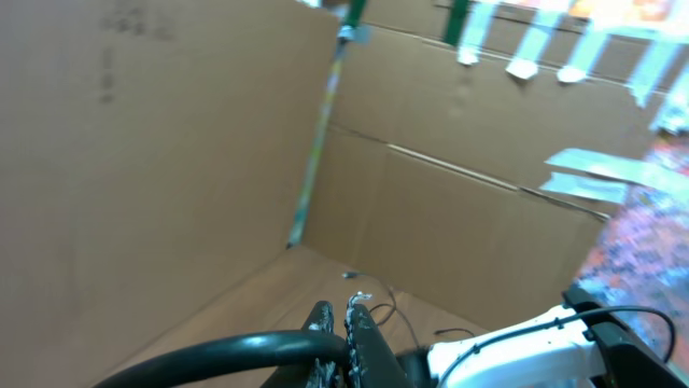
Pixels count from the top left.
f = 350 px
1. I want to know how far the spot at pixel x=152, y=70 is from the camera.
[1] 54 centimetres
[2] 83 centimetres
[1]
2. What's the distance from my viewpoint to the spot at pixel x=79, y=160?
[1] 49 centimetres
[2] 25 centimetres
[1]
3. How far does the camera sit from the spot at pixel x=356, y=16?
[1] 49 centimetres
[2] 24 centimetres
[3] 100 centimetres
[3]
